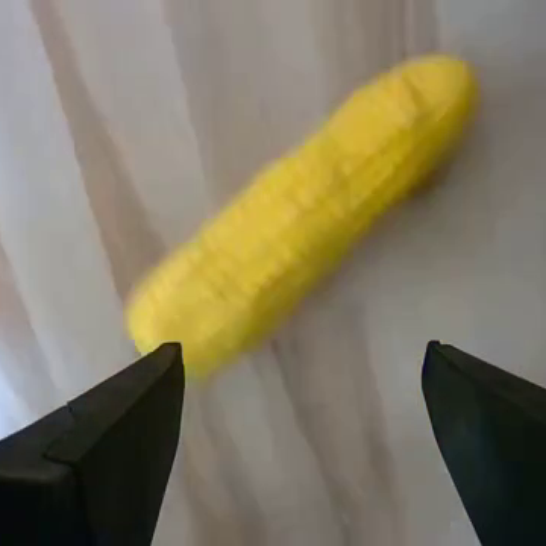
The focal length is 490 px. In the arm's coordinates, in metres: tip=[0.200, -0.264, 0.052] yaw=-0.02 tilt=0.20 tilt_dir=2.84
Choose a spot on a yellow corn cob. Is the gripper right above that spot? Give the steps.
Yellow corn cob: pixel (223, 288)
Going straight down, the gripper lands at: (325, 284)
Offset right in the image ~ -0.026 m
Offset up in the image ~ 0.007 m
Image right, in the arm's axes = (cos(yaw), sin(yaw)) = (cos(-0.02), sin(-0.02)) = (1.000, -0.020)
Image up, in the arm's axes = (-sin(yaw), cos(yaw)) = (0.020, 1.000)
Move = offset right * image right + offset up * image up = -0.026 * (1.000, -0.020) + 0.007 * (0.020, 1.000) = (-0.026, 0.008) m
New position = tip + move = (0.200, -0.264) + (-0.026, 0.008) = (0.174, -0.256) m
Distance to move = sqrt((-0.026)**2 + 0.008**2) = 0.027 m
Lined up (within 0.02 m)? 0.027 >= 0.02, so no
